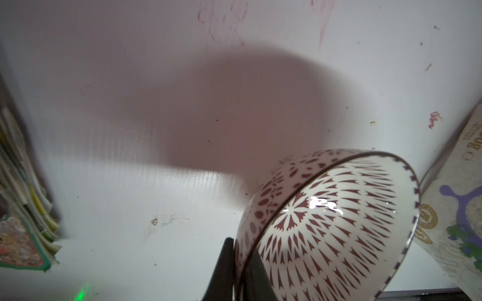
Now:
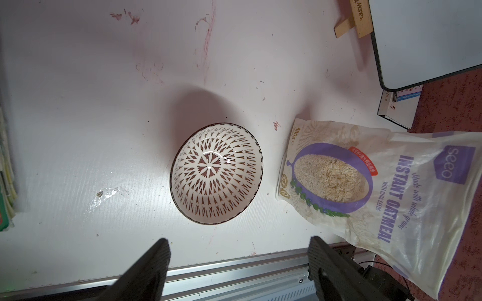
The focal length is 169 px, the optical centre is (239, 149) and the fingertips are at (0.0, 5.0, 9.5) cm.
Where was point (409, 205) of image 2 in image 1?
out of view
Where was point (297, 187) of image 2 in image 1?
[468, 244]
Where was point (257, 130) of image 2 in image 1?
[393, 128]
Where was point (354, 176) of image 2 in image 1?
out of view
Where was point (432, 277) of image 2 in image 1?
out of view
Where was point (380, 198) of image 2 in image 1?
out of view
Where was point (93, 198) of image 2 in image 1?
[147, 226]
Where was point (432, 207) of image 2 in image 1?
out of view
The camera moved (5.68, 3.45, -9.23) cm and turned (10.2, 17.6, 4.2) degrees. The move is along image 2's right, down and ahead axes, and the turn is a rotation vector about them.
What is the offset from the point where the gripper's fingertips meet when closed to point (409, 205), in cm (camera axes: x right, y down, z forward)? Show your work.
In image 1: out of view, so can't triangulate
Estimated depth: about 17.6 cm
Right of the camera: about 17.8 cm
Down from the camera: about 5.5 cm
From the fingertips = (right, down, depth) - fingertips = (17.8, 5.5, 17.6) - (0.0, 5.0, 9.5) = (17.8, 0.5, 8.1) cm
Would the fingertips close on that exact spot? no
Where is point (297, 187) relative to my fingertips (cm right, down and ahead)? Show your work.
In image 1: (468, 244)
Lens distortion: small
With the camera's turn undone = (468, 244) rotated by (-10.2, -17.6, -4.2) degrees = (380, 240)
Parallax in x = 380 - 297 = 83 px
Pixels from centre = 380 - 239 = 141 px
Depth = (focal length * move right - pixels from centre * move ahead) / parallax = (169 * 5.68 - 141 * (-9.23)) / 83 = (959.92 - (-1301.43)) / 83 = 2261.35 / 83 = 27.2 cm
Right of the camera: about 9.4 cm
Down from the camera: about 5.8 cm
From the fingertips = (right, down, depth) - fingertips = (9.4, 5.8, 27.2) - (0.0, 5.0, 9.5) = (9.4, 0.8, 17.7) cm
Would the fingertips close on that exact spot? no
